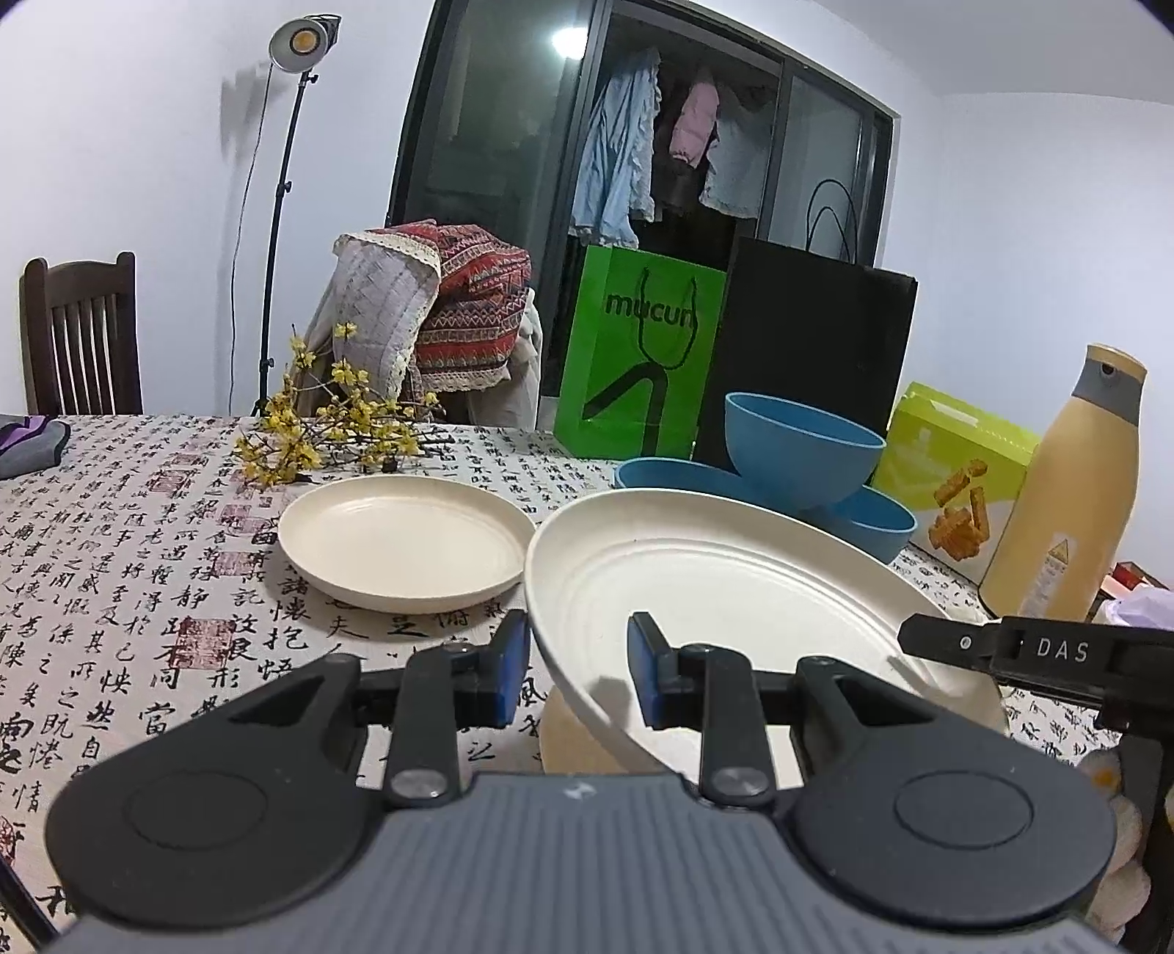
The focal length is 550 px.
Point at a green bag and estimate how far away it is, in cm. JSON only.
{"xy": [646, 312], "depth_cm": 66.0}
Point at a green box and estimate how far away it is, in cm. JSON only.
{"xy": [955, 461], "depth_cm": 56.9}
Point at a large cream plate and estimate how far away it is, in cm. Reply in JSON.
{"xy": [743, 577], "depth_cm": 24.1}
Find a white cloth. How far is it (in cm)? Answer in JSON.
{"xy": [739, 153], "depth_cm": 269.7}
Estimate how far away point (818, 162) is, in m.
2.248
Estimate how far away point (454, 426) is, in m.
0.739
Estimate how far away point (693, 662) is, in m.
0.108
